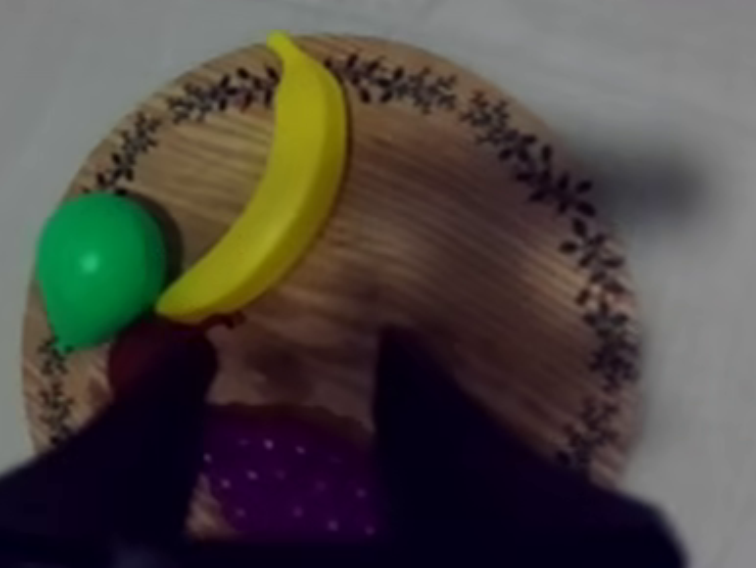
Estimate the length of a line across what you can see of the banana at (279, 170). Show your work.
Physical size: about 12.1 cm
Edge pixels: (221, 312), (323, 66)
Size in pixels = sqrt((323 - 221)^2 + (312 - 66)^2) = 266 px
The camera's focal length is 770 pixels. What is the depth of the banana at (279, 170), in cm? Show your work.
Depth = focal length * physical size / size in pixels = 770 * 12.1 / 266 = 35.0 cm
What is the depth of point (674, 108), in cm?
32.6
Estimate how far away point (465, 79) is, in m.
0.344
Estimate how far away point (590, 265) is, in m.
0.314
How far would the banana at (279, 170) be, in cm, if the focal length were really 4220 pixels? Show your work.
Depth = focal length * physical size / size in pixels = 4220 * 12.1 / 266 = 192.0 cm
